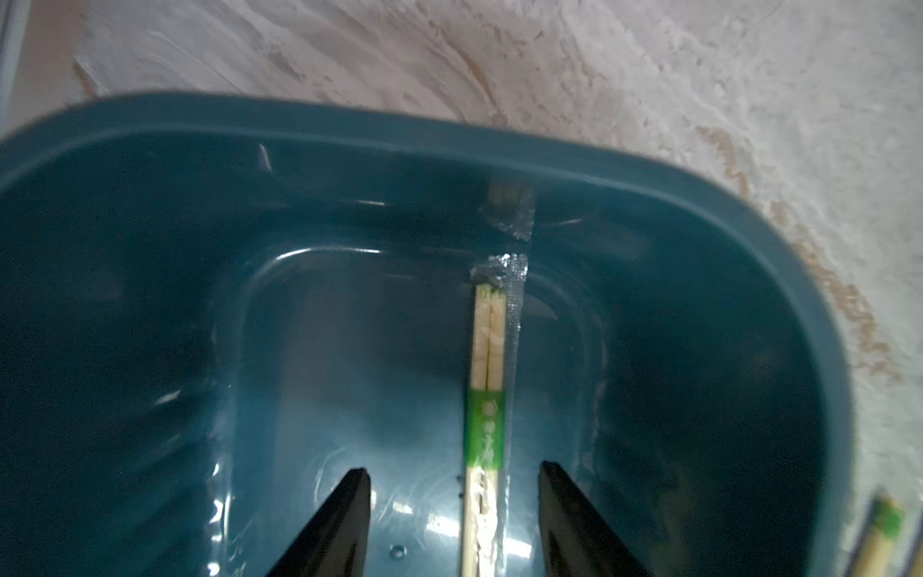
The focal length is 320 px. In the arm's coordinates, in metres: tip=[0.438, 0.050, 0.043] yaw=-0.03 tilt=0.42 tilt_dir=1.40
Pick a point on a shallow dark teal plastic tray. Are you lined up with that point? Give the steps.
Shallow dark teal plastic tray: pixel (222, 395)
Going straight down, the gripper lands at: (449, 435)
Gap right in the picture ≈ -0.082 m
Gap up in the picture ≈ 0.017 m
Picture right, in the arm's axes = (cos(yaw), sin(yaw)) = (cos(-0.03), sin(-0.03)) = (1.000, -0.030)
Picture up, in the arm's axes = (-sin(yaw), cos(yaw)) = (0.030, 1.000)
Move = gap right · picture right + gap up · picture up = -0.082 · (1.000, -0.030) + 0.017 · (0.030, 1.000) = (-0.081, 0.019) m
Target = tip + move = (0.438, 0.050) + (-0.081, 0.019) = (0.357, 0.069) m
Distance to move = √((-0.081)² + 0.019²) = 0.083 m
Lined up (within 0.02 m)? 0.083 ≥ 0.02, so no
